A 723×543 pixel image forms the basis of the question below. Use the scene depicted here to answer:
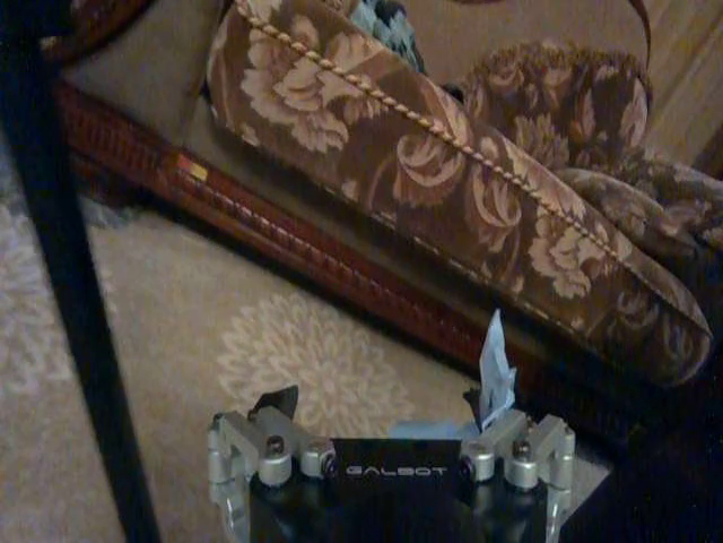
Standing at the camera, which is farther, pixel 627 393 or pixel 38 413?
pixel 627 393

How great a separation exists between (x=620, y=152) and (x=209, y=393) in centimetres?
162.2

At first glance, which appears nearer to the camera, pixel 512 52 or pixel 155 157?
pixel 155 157

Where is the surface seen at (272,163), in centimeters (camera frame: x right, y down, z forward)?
(-19.0, -17.1, 74.1)

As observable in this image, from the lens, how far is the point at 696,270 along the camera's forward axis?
1046 millimetres

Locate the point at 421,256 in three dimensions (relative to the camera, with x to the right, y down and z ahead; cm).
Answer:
(12.6, -3.5, 85.2)

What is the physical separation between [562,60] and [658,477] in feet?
3.804

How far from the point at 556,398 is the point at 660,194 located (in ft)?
2.493

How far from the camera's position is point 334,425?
2.317 feet

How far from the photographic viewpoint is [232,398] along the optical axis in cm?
62.3

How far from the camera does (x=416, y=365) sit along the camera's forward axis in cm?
99.4

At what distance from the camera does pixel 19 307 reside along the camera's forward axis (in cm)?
53.3

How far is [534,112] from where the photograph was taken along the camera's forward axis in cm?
132.5

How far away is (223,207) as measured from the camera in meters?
0.760

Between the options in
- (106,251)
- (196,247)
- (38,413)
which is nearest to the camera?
(38,413)

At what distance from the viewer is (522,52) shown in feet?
4.307

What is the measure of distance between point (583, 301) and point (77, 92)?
1.074 meters

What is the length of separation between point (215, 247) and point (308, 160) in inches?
13.48

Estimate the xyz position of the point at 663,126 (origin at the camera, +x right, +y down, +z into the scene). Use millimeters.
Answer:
(1438, -547, 1774)

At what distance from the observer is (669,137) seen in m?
1.815

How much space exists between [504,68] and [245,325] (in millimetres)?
1098

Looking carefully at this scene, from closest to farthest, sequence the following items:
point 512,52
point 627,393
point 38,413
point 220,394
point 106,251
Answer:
1. point 38,413
2. point 220,394
3. point 106,251
4. point 627,393
5. point 512,52

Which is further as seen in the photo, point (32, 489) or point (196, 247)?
point (196, 247)
